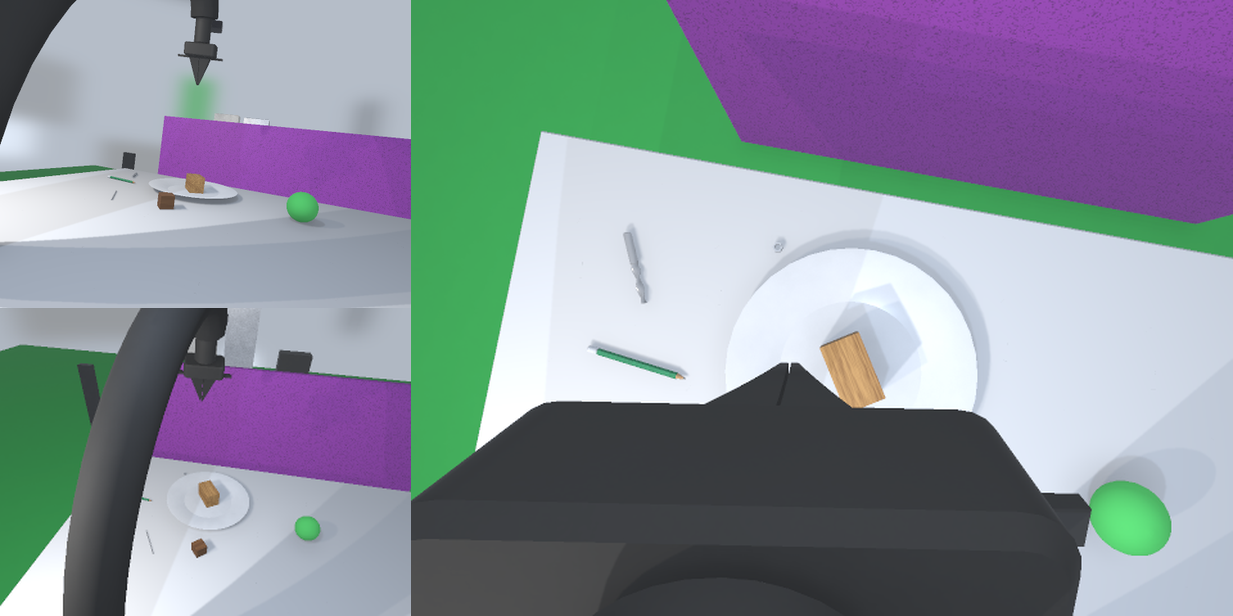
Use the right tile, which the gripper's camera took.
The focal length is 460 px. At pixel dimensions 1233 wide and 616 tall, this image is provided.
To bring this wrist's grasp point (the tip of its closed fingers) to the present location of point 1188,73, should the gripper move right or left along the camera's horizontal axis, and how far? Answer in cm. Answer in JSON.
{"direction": "right", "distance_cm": 55.7}

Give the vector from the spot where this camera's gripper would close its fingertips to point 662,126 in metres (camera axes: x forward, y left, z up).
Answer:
(1.187, 0.458, 0.558)

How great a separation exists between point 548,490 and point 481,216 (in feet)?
5.45

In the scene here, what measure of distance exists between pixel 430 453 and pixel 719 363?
1397 millimetres

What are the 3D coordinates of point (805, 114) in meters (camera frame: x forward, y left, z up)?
(1.081, 0.040, 0.454)

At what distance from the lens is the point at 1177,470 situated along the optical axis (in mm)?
481

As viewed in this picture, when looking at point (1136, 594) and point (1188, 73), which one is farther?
point (1188, 73)

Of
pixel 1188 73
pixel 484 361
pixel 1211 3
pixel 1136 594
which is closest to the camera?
pixel 1136 594

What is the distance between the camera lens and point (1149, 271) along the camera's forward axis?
48.7cm

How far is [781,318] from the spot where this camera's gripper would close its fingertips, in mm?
316

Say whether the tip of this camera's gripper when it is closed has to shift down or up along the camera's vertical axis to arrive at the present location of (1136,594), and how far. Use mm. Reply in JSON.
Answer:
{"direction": "down", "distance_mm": 272}

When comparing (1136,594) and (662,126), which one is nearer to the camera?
(1136,594)

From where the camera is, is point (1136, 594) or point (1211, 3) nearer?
point (1136, 594)

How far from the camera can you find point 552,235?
1.664 feet

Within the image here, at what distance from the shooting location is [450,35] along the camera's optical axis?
1387mm

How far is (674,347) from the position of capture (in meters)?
0.50

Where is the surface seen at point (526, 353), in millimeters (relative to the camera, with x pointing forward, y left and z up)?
(505, 323, -50)

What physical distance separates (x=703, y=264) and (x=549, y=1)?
141.1 centimetres

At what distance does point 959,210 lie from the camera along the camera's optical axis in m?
0.49

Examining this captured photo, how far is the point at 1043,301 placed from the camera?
0.49 m

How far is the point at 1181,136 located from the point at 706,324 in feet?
3.08

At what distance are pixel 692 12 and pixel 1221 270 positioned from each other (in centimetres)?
83.2

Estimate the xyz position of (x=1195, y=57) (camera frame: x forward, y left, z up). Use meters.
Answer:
(0.653, -0.526, 0.352)

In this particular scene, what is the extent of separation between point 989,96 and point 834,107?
0.33 metres

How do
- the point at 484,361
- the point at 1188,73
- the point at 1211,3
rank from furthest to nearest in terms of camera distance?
the point at 484,361, the point at 1188,73, the point at 1211,3

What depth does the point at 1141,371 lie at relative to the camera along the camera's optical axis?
48.5 cm

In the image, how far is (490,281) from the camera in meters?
1.37
